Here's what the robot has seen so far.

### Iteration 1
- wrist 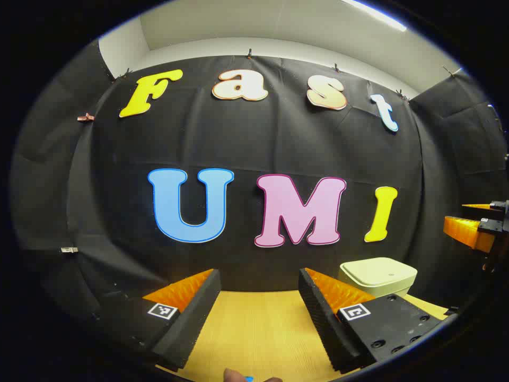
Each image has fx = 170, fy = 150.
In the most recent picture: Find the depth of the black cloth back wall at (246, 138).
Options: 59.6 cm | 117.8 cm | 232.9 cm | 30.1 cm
59.6 cm
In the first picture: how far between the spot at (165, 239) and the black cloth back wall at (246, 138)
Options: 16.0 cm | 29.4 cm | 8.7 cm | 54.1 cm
54.1 cm

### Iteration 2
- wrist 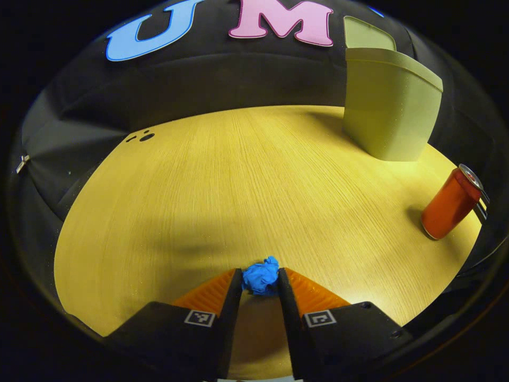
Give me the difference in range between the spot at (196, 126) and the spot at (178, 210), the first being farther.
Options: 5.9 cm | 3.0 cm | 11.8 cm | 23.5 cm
23.5 cm
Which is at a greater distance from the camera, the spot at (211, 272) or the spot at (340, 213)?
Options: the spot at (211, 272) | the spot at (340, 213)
the spot at (340, 213)
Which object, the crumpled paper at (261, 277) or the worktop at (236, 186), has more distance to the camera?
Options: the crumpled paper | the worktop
the worktop

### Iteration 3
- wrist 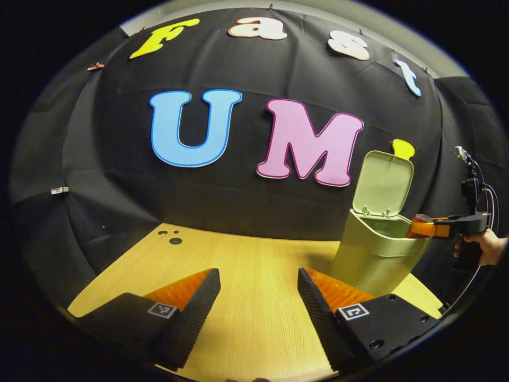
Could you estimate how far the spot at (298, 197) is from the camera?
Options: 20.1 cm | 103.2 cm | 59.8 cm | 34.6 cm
59.8 cm
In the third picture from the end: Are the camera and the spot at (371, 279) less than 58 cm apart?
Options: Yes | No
Yes
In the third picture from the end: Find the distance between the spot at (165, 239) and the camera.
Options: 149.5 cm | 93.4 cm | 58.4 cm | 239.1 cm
58.4 cm

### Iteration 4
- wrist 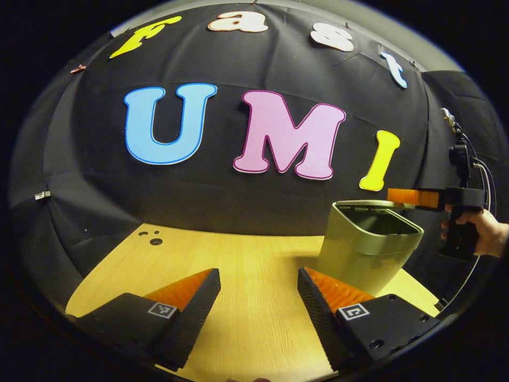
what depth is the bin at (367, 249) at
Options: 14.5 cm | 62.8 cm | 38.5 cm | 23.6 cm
23.6 cm
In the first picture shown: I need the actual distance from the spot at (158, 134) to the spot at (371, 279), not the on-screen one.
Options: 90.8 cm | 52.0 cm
90.8 cm
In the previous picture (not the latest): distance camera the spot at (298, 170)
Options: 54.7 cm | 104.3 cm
54.7 cm
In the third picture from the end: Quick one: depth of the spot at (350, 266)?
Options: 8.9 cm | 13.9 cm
13.9 cm
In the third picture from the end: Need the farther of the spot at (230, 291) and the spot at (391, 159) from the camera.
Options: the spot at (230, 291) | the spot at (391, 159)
the spot at (391, 159)
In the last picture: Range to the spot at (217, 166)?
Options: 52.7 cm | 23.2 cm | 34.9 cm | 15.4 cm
52.7 cm
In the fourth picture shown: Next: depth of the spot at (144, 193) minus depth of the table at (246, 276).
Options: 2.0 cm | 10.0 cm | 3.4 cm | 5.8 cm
10.0 cm
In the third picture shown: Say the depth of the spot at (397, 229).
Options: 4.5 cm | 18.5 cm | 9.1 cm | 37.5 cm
37.5 cm
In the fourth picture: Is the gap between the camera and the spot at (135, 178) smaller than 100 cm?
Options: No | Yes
Yes
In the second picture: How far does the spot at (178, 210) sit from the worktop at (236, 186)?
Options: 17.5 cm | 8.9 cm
8.9 cm
